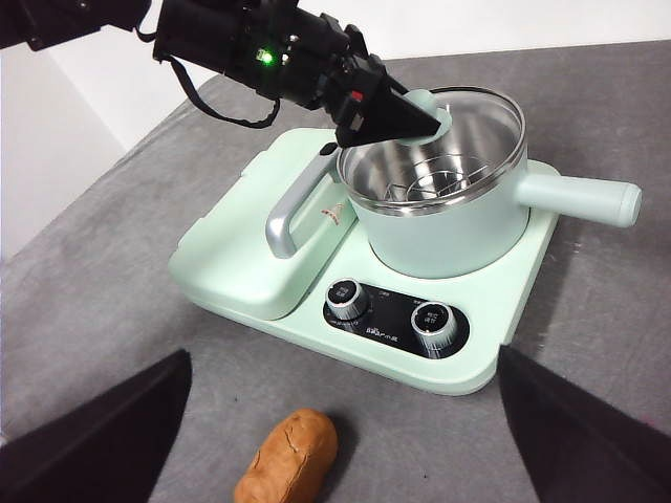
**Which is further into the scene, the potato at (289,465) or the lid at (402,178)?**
lid

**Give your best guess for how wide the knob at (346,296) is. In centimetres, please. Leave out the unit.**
3.4

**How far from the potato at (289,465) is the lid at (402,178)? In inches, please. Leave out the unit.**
10.2

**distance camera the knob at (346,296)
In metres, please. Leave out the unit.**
0.410

